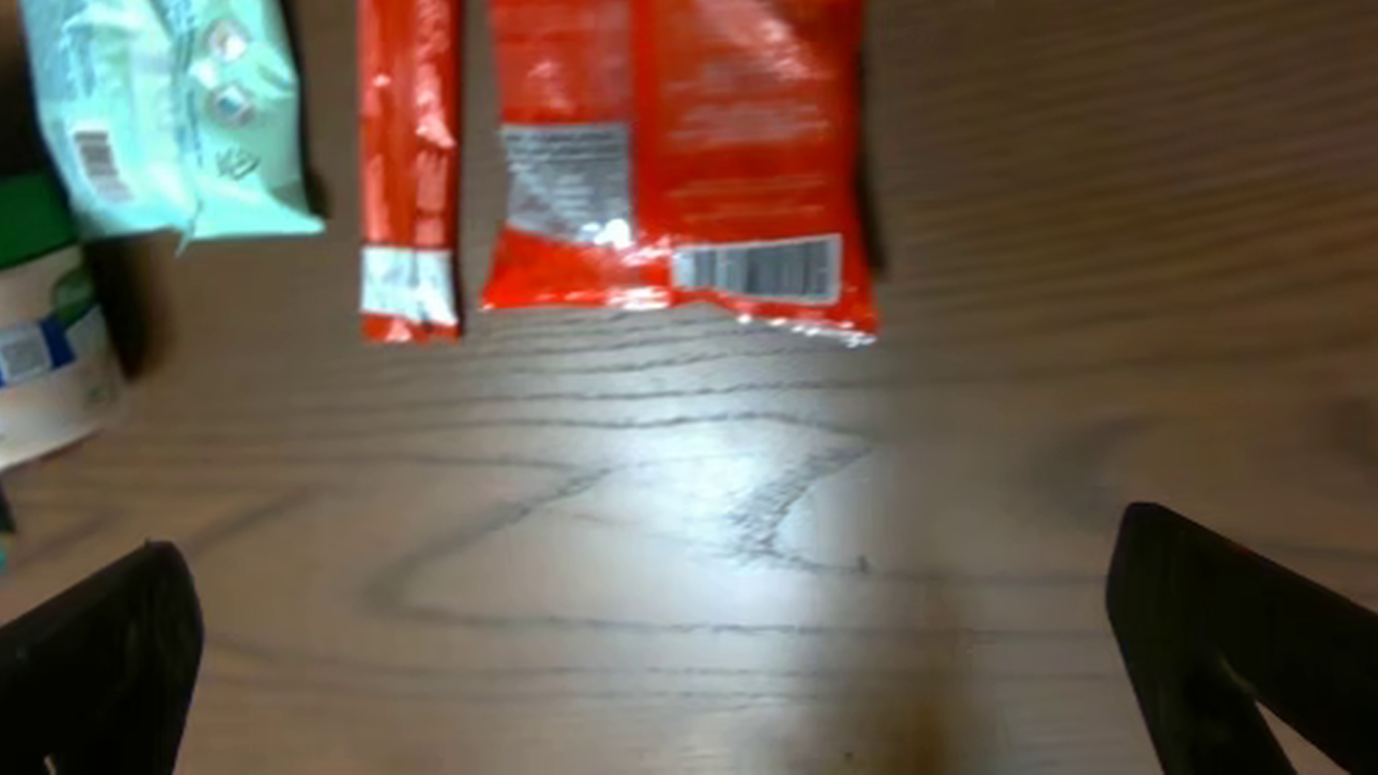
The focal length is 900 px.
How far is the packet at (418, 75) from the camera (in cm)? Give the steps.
Actual span ≈ 2.8 cm
Edge pixels: (359, 75), (457, 75)
Span in pixels = 457 − 359 = 98 px
Distance = focal length × actual span ÷ span in pixels = 900 × 2.8 ÷ 98 = 25.7 cm
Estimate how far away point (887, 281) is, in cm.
26.1
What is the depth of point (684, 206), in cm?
23.0
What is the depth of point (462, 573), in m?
0.320
